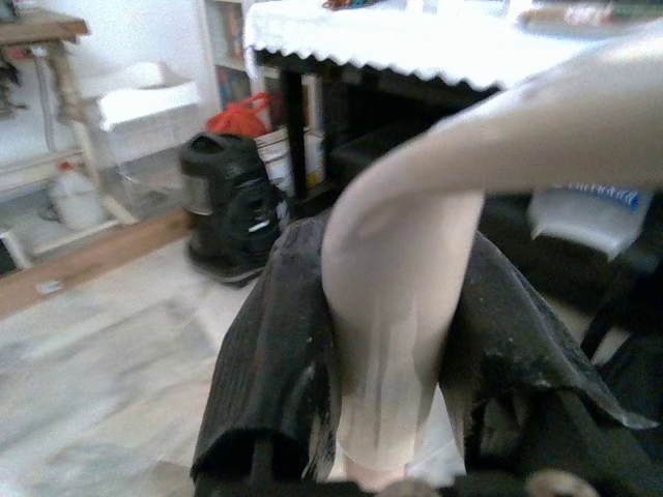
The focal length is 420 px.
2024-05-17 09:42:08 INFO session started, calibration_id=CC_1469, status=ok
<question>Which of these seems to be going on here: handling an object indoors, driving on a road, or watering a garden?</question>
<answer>Handling an object indoors</answer>
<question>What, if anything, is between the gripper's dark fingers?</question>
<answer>A smooth, curved, cream-coloured object is between the dark fingers.</answer>
<question>Would point (287, 59) be more than 70 in from the camera in this shot?</question>
<answer>No</answer>
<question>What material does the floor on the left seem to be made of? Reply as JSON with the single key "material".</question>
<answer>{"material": "stone or tile"}</answer>
<question>Order point (424, 272) and point (136, 452) by distance to the camera: which is closest?</question>
<answer>point (424, 272)</answer>
<question>Point (118, 373) and the spot at pixel (403, 301): distance? (in inches) Roughly is fine. Digits only.</question>
<answer>44</answer>
<question>closer to camera: point (10, 343) or the spot at pixel (403, 301)?</question>
<answer>spot at pixel (403, 301)</answer>
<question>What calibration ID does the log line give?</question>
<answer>CC_1469</answer>
